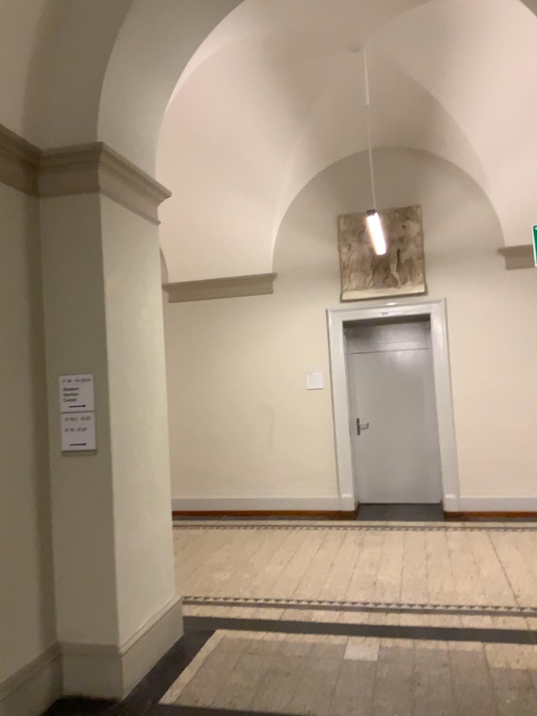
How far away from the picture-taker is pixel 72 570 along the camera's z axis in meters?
3.24

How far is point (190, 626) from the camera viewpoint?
4.07 meters

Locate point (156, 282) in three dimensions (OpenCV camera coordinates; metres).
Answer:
(-0.76, -0.47, 4.09)

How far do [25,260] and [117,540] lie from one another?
1624mm

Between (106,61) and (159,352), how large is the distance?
5.81ft

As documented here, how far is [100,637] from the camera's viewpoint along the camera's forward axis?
10.4 feet

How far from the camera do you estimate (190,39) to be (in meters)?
3.88

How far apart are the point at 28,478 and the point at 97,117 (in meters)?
2.06

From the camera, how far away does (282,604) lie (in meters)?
4.41

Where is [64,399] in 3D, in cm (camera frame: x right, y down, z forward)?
(-113, 28, 332)

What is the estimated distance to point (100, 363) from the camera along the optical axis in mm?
3264

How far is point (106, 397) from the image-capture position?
327 cm

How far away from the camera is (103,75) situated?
341cm

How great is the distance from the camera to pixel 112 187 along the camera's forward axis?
3.57 m

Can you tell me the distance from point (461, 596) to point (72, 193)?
3.80 meters

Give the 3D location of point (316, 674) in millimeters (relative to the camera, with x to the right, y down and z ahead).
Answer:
(273, 1812, 3320)

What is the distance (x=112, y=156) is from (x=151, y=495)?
82.4 inches

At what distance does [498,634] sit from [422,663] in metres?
0.63
